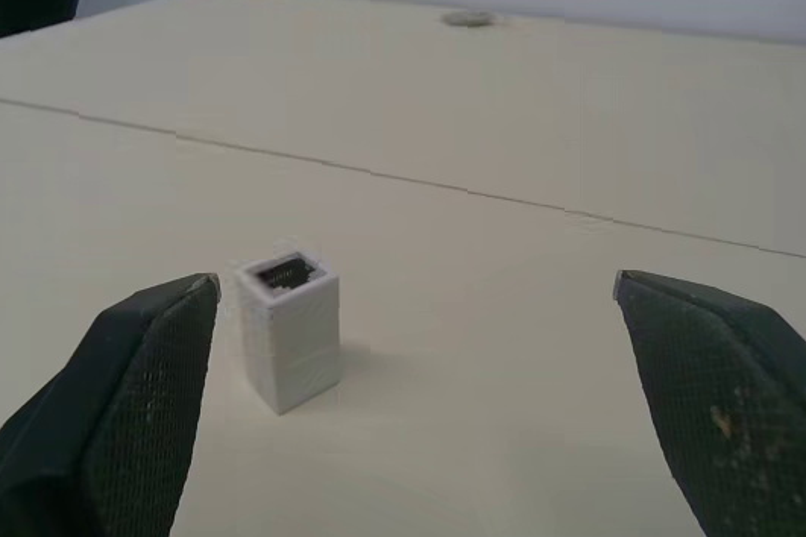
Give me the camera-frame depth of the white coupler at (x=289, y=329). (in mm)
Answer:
I'd say 149mm.
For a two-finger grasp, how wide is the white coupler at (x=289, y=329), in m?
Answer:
It measures about 0.025m.
